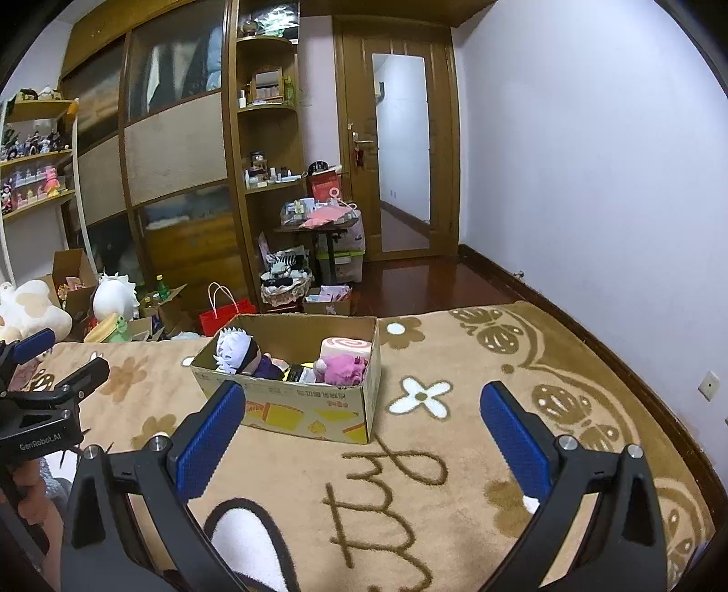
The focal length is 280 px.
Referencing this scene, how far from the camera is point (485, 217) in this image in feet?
5.954

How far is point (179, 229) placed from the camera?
1.314 metres

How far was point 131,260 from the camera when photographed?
134.4 cm

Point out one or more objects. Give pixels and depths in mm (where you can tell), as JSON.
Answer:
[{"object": "cardboard box", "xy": [291, 410], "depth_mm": 316}, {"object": "white-haired doll", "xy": [236, 351], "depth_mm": 339}, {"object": "pink swirl roll cushion", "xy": [348, 349]}]

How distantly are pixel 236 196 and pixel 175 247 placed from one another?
1.712ft

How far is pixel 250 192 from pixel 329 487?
132.0cm

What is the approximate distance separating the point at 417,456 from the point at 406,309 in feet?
4.205

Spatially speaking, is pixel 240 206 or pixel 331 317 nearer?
pixel 331 317

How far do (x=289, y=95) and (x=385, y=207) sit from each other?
109.1cm

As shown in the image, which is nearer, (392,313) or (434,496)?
(434,496)

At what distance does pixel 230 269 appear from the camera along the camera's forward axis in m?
1.455

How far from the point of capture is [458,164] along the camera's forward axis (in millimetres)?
1899

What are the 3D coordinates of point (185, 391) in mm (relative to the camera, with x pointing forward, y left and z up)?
(422, 324, -164)

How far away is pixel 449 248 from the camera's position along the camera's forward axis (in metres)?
2.222

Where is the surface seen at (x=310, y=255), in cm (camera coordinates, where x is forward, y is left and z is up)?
(168.9, 31.7, 28.9)

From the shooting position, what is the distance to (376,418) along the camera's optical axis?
36.7 centimetres

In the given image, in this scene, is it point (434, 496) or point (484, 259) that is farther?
point (484, 259)

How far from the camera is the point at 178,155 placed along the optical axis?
105.6 centimetres
